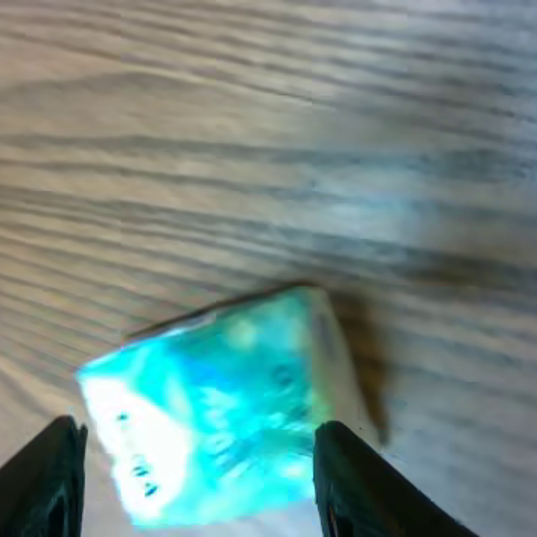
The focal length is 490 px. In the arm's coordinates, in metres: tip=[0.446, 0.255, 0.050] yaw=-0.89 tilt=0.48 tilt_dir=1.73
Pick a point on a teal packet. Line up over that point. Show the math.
Teal packet: pixel (211, 397)
Going straight down, the gripper lands at: (255, 391)
Error right in the image ≈ -0.010 m
Error up in the image ≈ -0.003 m
Image right, in the arm's axes = (cos(yaw), sin(yaw)) = (cos(-0.89), sin(-0.89)) = (0.629, -0.777)
Image up, in the arm's axes = (-sin(yaw), cos(yaw)) = (0.777, 0.629)
Move = error right × image right + error up × image up = -0.010 × (0.629, -0.777) + (-0.003) × (0.777, 0.629) = (-0.009, 0.006) m
New position = tip + move = (0.446, 0.255) + (-0.009, 0.006) = (0.437, 0.261) m
Length of the move = √((-0.009)² + 0.006²) = 0.011 m
Lined up before moving (within 0.02 m)? 0.011 < 0.02, so yes
